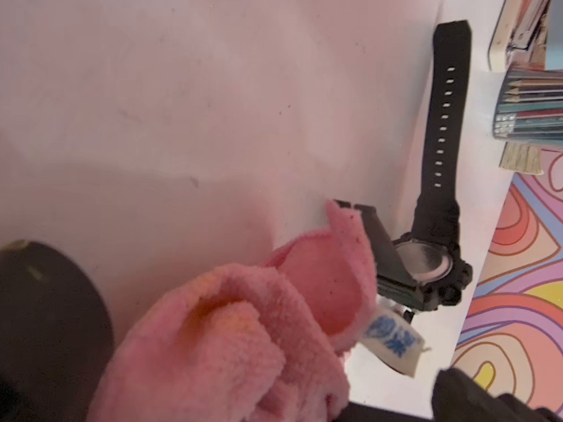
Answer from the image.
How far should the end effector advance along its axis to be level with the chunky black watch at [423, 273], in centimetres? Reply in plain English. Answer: In the pointing direction, the distance still to close between the jaws and the chunky black watch at [423, 273] is 10.8 cm.
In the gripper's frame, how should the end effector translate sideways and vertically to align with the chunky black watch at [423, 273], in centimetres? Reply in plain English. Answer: In the gripper's own frame, pointing the fingers straight at the chunky black watch at [423, 273] calls for a shift of 10.3 cm to the right and 5.7 cm down.
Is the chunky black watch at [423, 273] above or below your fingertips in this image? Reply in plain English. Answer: The chunky black watch at [423, 273] appears above the fingertips in the image.
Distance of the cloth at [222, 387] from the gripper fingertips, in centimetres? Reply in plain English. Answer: Distance from the claw tips to the cloth at [222, 387] is estimated at 1.2 cm.
